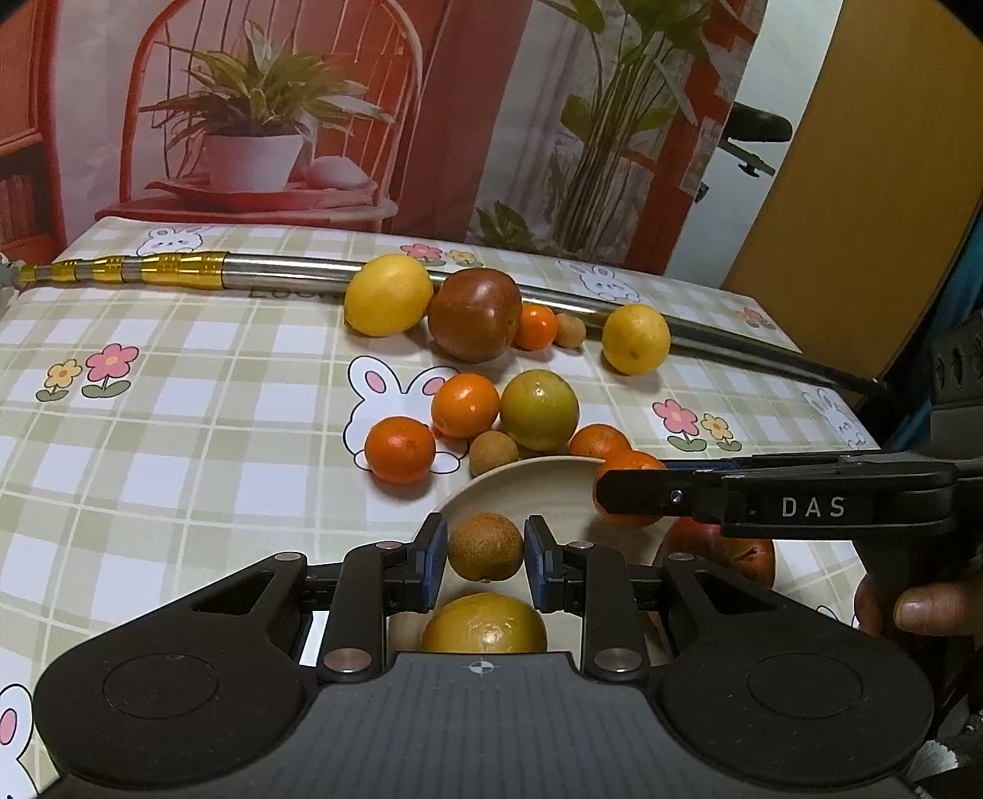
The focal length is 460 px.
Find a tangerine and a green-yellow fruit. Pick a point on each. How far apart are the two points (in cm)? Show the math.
Tangerine: at (400, 445), depth ≈ 21.1 cm
Green-yellow fruit: at (387, 298), depth ≈ 27.8 cm
Difference across the image ≈ 9.0 cm
Depth difference = 27.8 − 21.1 = 6.7 cm
Straight-line distance = √(difference across the image² + depth difference²) = √(9.0² + 6.7²) = 11.2 cm
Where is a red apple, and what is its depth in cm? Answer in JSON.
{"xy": [745, 556], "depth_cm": 15.0}
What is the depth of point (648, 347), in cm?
31.7
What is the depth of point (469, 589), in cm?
18.6
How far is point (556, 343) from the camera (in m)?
0.35
